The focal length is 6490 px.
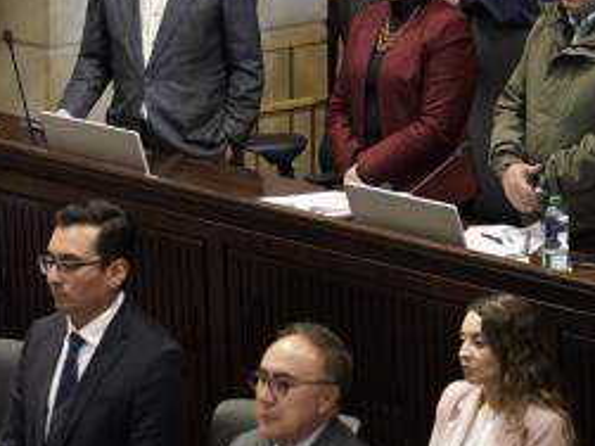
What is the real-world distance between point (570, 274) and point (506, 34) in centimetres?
233

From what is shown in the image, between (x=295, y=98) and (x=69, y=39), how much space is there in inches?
34.4

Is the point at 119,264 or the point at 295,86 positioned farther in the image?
the point at 295,86

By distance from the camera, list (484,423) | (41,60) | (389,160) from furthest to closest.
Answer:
(41,60) > (389,160) > (484,423)

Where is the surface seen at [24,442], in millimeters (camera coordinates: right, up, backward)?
(-615, -495, -14637)

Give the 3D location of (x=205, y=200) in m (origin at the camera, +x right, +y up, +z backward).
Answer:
(-0.23, 0.06, -16.39)

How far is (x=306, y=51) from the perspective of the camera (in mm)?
21815

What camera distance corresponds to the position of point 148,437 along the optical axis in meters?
14.1

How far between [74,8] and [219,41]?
11.9 feet

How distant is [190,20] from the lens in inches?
690

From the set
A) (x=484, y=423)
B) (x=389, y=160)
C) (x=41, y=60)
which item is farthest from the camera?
(x=41, y=60)

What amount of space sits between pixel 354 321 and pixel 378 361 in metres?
0.13

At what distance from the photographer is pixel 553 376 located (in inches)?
537

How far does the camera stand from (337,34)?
1967cm

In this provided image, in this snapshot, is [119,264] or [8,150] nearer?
[119,264]

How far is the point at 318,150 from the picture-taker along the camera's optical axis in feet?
65.6

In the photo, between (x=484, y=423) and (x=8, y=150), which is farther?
(x=8, y=150)

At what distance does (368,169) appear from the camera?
16.7 metres

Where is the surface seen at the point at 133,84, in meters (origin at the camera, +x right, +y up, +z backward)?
(-0.45, 0.38, -17.85)

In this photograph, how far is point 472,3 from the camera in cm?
1690

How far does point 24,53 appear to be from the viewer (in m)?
21.5

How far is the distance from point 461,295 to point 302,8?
22.2ft

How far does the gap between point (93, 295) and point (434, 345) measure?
124 cm
